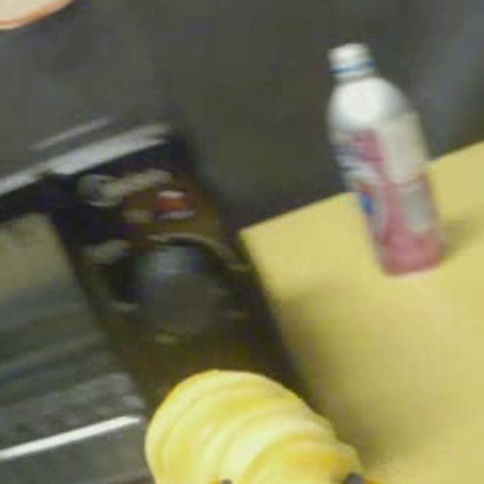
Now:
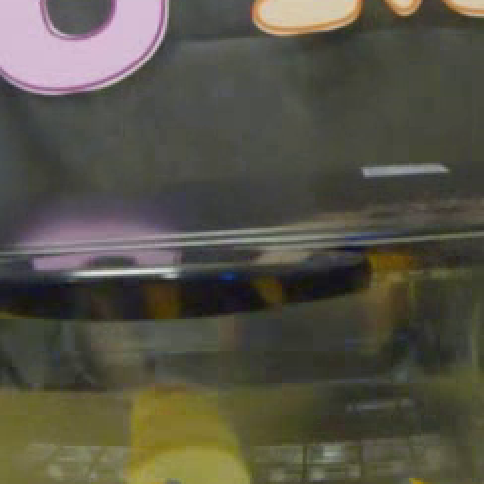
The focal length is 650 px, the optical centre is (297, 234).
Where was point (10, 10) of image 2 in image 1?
out of view
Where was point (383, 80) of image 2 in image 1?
[123, 40]
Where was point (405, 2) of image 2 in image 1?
out of view
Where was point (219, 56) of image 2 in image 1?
out of view
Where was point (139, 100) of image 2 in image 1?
out of view
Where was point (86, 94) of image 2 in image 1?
out of view
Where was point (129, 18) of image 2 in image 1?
out of view
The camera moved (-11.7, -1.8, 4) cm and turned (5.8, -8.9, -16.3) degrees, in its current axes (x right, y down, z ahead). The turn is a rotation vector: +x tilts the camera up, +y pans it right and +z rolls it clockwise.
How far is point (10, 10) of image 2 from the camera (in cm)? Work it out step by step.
In image 1: out of view, so can't triangulate
Depth: about 67.9 cm
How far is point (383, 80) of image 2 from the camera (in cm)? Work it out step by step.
In image 1: (123, 40)
Lens distortion: too large to triangulate
Depth: about 66.3 cm
